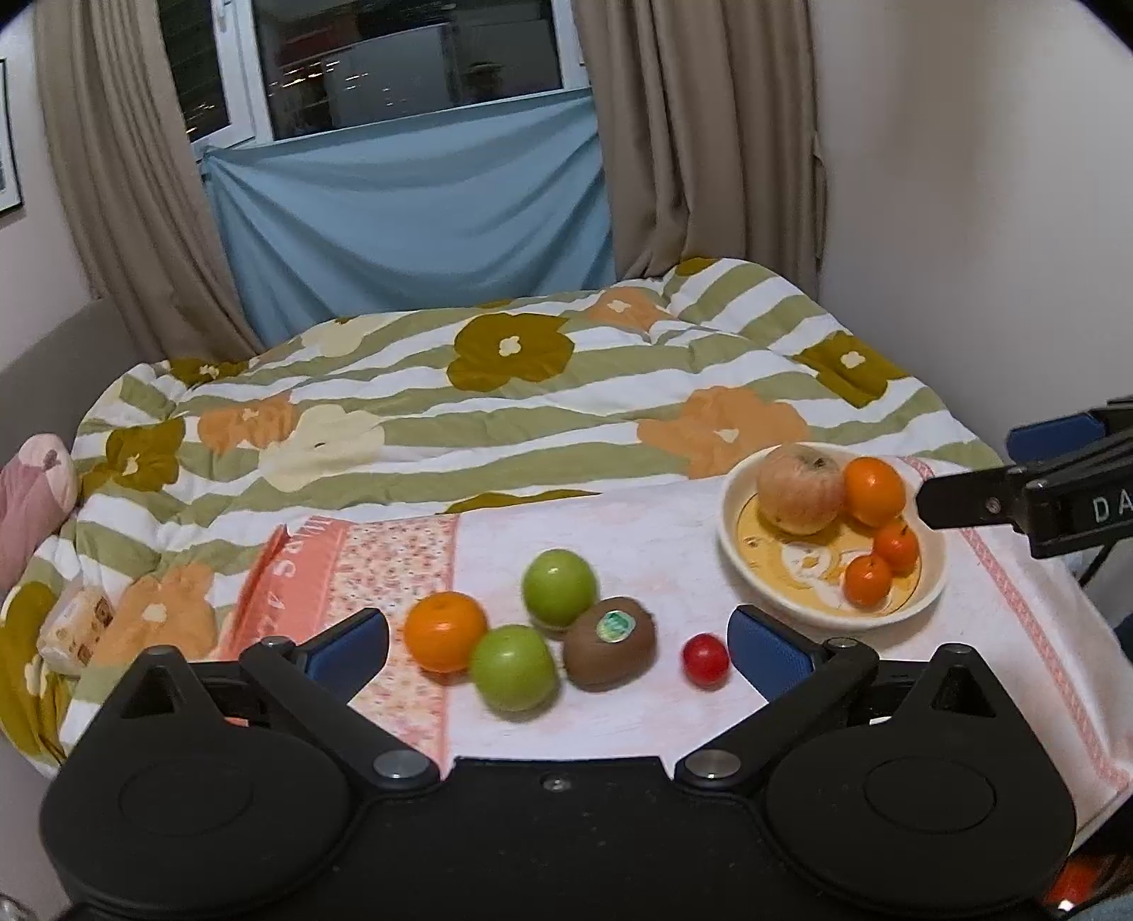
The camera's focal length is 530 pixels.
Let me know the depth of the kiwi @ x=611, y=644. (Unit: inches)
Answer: 12 in
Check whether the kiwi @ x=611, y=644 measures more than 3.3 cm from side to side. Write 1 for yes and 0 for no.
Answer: 1
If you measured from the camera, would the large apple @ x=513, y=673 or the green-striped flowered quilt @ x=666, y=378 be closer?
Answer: the large apple
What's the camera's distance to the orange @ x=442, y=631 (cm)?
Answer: 32 cm
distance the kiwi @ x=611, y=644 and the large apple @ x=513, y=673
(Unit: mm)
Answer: 61 mm
